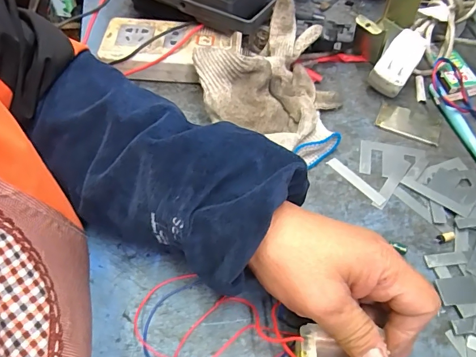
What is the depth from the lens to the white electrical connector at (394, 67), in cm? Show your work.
Opposite edges: (418, 32), (377, 91)
Physical span across the line of sight ≈ 8.0 cm
Span in pixels = √((418 - 377)² + (91 - 32)²) = 72 px
Focal length ≈ 400 px
Depth = focal length × physical span / span in pixels = 400 × 8.0 / 72 = 44.4 cm
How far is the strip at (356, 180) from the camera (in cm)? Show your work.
Opposite edges: (331, 159), (384, 206)
Physical span across the line of sight ≈ 6.8 cm
Span in pixels = √((384 - 331)² + (206 - 159)²) = 71 px
Depth = focal length × physical span / span in pixels = 400 × 6.8 / 71 = 38.3 cm
